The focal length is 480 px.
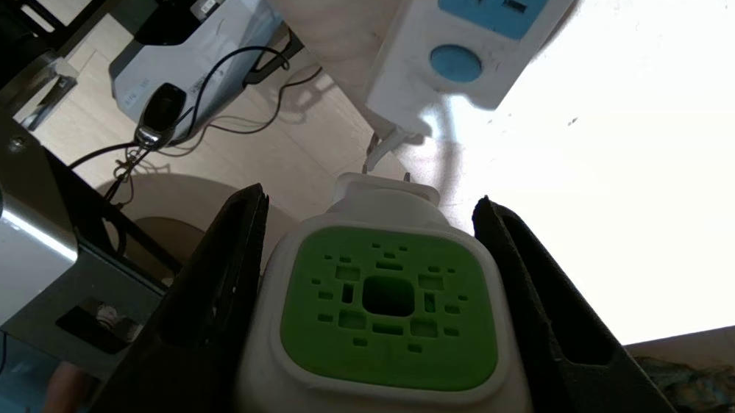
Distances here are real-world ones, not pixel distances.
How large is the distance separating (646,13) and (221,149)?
115.1cm

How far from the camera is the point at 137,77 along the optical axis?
0.819 m

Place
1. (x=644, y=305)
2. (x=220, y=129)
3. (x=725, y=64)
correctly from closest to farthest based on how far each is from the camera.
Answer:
(x=725, y=64) → (x=644, y=305) → (x=220, y=129)

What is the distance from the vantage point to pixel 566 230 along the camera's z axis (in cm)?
25.4

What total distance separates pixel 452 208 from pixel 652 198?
0.304ft

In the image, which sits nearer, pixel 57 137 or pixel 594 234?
pixel 594 234

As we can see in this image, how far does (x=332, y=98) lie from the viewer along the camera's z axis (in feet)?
3.645

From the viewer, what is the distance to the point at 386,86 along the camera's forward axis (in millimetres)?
199

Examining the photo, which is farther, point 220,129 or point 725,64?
point 220,129

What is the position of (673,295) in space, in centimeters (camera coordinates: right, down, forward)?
(17.2, 5.1, 27.6)

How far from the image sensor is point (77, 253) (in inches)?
11.33

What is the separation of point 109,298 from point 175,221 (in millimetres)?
1143

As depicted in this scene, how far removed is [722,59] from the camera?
189 mm

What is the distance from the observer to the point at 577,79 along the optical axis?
0.200 metres

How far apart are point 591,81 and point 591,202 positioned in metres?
0.067

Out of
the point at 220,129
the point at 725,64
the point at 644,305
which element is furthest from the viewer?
the point at 220,129

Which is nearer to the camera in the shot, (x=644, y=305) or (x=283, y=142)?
(x=644, y=305)

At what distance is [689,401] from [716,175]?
1.691 meters

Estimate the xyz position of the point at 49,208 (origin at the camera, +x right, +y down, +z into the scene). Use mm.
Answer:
(-200, 1, 280)

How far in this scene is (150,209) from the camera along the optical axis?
1.351 m

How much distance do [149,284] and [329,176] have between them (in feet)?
3.124

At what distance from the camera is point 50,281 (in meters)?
0.293

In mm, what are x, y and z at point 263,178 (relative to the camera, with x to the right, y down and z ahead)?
(-282, -76, 1268)
